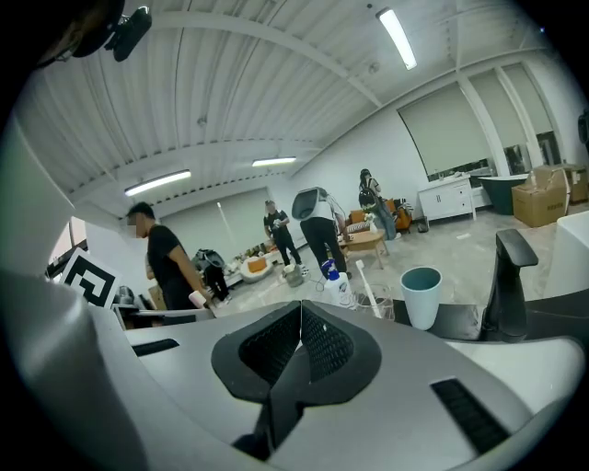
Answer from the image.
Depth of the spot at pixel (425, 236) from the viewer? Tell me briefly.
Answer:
Around 1.91 m.
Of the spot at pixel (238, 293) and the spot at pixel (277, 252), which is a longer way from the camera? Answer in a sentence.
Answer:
The spot at pixel (277, 252) lies farther out.
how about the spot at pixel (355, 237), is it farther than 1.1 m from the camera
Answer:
Yes
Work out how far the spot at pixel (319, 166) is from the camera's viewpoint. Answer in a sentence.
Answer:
Its depth is about 4.05 m.
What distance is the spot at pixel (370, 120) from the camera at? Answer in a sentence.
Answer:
It's 2.53 m away.
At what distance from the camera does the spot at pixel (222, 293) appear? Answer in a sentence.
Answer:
The camera is 2.80 m from the spot at pixel (222, 293).
